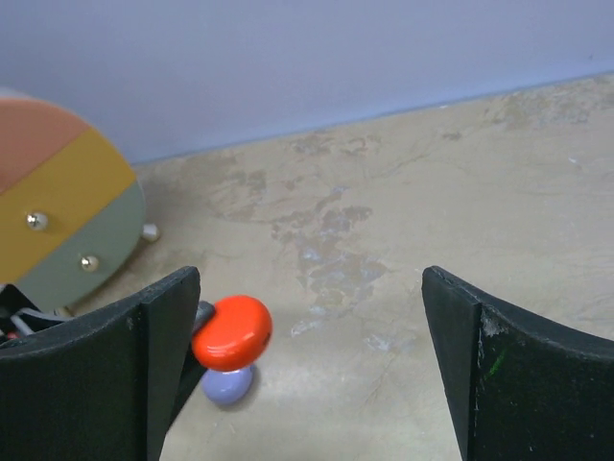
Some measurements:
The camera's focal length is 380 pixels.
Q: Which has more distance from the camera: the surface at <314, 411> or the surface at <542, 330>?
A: the surface at <314, 411>
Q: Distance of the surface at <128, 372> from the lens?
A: 9.3 centimeters
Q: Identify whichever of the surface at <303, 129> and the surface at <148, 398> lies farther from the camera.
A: the surface at <303, 129>
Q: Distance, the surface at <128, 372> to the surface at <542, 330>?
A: 9.8 centimeters
